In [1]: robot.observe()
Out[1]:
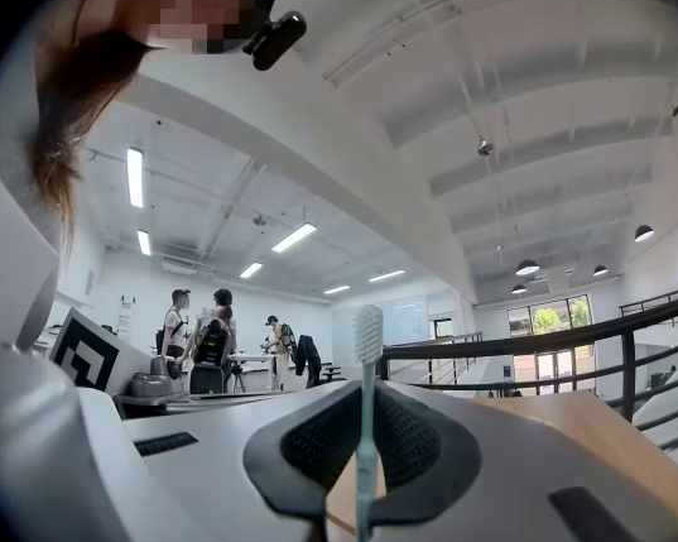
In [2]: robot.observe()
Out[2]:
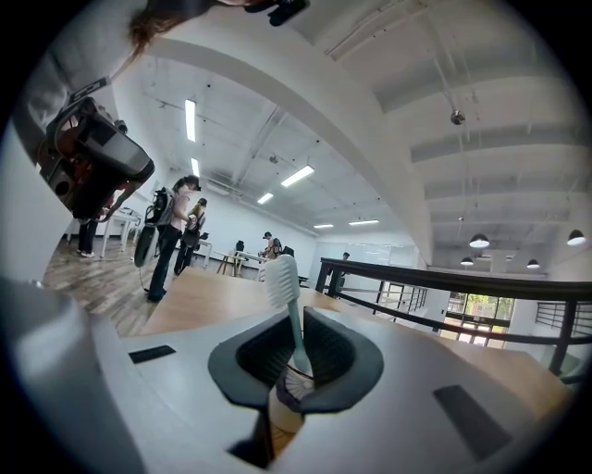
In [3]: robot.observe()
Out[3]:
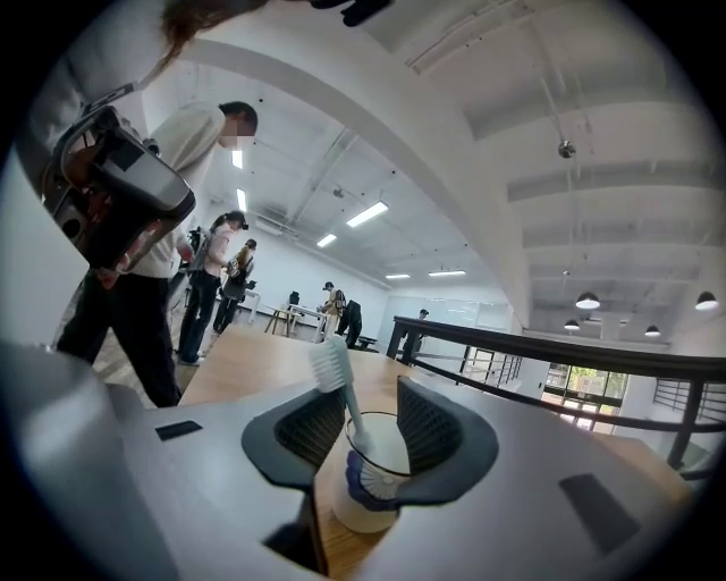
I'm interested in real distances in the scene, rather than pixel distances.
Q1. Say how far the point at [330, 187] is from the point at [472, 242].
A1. 361 centimetres

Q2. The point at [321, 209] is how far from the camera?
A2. 502 centimetres

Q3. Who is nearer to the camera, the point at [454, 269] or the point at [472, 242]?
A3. the point at [472, 242]

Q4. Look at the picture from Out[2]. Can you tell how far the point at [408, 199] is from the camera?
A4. 242 centimetres

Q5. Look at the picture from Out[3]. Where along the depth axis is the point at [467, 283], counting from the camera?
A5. 572 centimetres

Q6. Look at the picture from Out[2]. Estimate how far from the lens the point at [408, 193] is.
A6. 244 centimetres

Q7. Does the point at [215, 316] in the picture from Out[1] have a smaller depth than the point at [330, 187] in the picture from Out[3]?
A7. yes

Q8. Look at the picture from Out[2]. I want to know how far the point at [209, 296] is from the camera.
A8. 36 centimetres

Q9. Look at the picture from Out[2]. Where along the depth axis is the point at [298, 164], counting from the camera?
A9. 413 centimetres

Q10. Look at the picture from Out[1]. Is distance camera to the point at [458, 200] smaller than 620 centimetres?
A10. yes

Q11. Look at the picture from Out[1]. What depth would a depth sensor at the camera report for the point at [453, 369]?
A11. 286 centimetres

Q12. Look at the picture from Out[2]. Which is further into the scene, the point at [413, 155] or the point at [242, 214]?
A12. the point at [242, 214]

